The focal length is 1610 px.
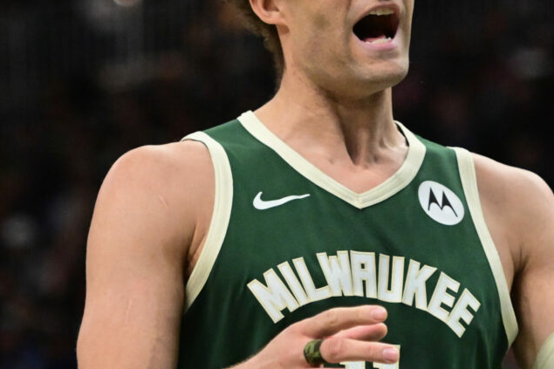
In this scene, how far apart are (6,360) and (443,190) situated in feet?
35.6

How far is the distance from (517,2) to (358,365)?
13.2 meters

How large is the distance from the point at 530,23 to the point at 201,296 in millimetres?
12916

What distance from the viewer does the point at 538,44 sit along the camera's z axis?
1548 centimetres

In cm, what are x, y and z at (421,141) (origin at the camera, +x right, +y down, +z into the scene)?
(37, -11, 408)

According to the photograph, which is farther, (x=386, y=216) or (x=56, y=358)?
(x=56, y=358)

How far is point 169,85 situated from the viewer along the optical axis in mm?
17383

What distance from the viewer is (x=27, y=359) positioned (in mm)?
14118

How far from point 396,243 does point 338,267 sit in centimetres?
17

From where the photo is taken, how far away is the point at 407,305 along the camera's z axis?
3636mm

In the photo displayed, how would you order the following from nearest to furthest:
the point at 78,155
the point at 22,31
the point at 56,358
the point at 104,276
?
the point at 104,276 → the point at 56,358 → the point at 78,155 → the point at 22,31

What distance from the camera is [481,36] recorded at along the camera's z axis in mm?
16118

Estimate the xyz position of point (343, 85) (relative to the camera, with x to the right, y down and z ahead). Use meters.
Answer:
(0.16, -0.24, 3.90)

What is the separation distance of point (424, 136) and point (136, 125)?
3.46m

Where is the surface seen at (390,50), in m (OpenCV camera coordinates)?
(0.27, -0.32, 3.81)

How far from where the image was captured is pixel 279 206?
12.2 feet

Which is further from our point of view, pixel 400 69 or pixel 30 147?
pixel 30 147

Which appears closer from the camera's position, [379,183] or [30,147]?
[379,183]

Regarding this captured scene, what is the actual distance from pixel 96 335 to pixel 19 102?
16349 mm

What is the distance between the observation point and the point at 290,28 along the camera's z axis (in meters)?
3.97

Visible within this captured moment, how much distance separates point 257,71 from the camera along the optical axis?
1700cm

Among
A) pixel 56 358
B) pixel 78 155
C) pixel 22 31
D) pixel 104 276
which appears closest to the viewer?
pixel 104 276

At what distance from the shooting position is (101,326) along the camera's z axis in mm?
3473
